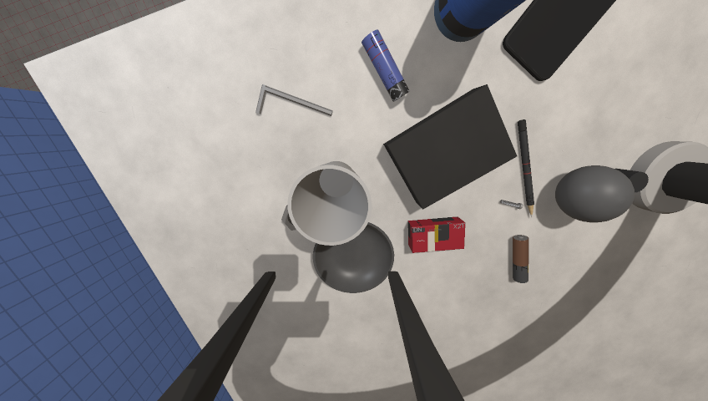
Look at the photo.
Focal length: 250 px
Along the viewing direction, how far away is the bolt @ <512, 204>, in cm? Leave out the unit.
32.1
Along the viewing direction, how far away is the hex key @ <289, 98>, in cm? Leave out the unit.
28.1
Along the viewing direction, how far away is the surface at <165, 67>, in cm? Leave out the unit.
27.5
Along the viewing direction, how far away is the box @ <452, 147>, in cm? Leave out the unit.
27.2
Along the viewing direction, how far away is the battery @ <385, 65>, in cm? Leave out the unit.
26.0
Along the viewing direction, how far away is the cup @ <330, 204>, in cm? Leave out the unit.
29.1
